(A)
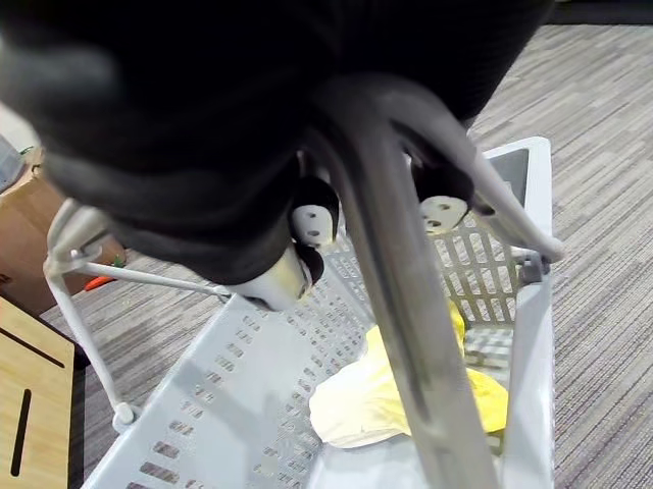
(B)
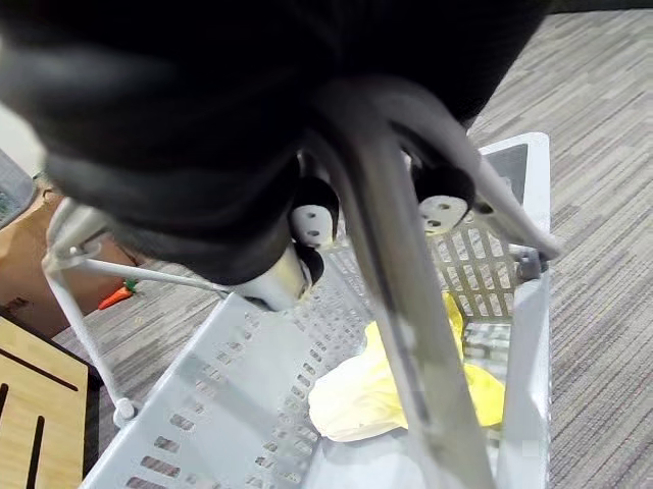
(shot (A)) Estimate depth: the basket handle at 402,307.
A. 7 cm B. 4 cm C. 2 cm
A.

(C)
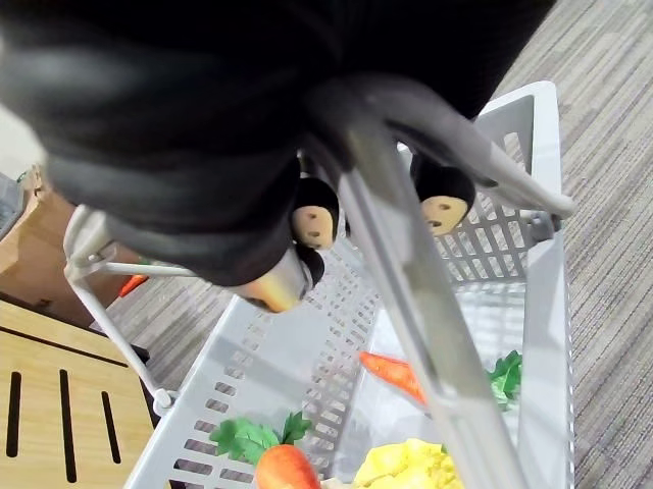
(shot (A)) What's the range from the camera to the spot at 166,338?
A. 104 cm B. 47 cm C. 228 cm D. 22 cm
A.

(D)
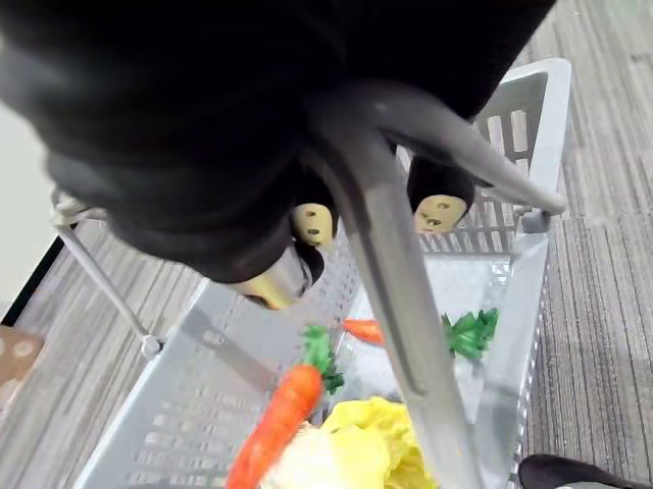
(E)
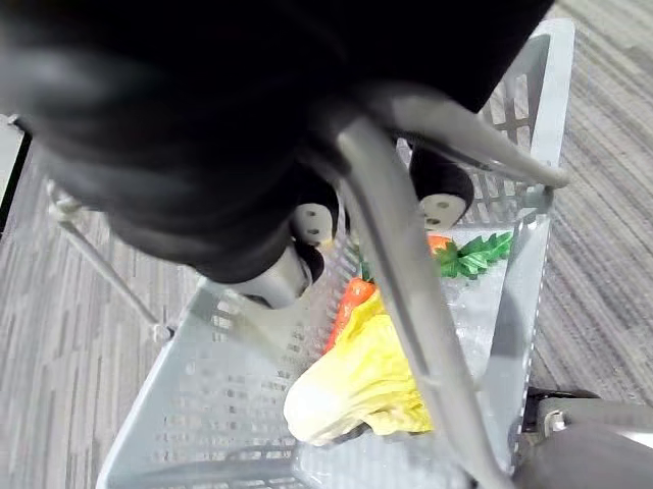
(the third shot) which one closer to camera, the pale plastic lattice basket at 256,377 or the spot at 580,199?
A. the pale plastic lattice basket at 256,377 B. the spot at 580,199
A.

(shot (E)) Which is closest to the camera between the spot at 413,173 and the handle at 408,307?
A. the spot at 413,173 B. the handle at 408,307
B.

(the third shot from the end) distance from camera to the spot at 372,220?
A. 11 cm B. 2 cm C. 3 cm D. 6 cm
D.

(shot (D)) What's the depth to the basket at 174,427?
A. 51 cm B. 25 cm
B.

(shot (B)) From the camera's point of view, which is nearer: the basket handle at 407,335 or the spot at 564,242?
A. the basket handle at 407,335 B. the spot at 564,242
A.

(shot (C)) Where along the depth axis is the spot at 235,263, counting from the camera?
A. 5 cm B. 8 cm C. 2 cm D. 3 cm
B.

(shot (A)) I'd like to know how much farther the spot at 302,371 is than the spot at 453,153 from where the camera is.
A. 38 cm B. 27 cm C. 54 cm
B.

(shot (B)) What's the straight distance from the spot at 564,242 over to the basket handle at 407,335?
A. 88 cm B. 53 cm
A.

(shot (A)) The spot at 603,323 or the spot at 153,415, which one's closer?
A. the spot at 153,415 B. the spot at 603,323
A.

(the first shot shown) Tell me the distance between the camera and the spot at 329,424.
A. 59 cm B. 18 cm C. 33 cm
C.

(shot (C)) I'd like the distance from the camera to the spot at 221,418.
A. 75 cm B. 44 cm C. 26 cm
C.

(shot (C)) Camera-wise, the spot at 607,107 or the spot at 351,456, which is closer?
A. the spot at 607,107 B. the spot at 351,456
B.

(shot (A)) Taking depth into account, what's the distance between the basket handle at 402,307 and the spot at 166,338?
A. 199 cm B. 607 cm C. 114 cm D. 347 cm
C.

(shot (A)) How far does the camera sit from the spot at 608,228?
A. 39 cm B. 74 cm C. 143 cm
B.

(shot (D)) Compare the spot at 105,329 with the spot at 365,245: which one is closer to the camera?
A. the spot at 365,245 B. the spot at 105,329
A.

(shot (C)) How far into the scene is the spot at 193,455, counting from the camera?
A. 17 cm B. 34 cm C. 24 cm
C.

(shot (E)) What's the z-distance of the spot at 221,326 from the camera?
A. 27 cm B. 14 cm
A.

